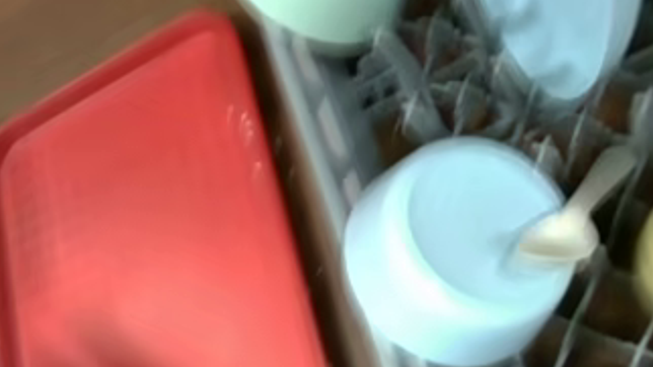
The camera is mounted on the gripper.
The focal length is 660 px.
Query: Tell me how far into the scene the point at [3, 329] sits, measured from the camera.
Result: 57.3 centimetres
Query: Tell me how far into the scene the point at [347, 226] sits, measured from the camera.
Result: 34.8 centimetres
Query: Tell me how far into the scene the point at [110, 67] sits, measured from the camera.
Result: 57.8 centimetres
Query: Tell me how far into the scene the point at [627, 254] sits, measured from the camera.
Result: 37.0 centimetres
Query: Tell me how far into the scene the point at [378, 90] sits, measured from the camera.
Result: 45.6 centimetres
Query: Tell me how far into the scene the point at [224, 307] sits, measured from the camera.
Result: 48.7 centimetres
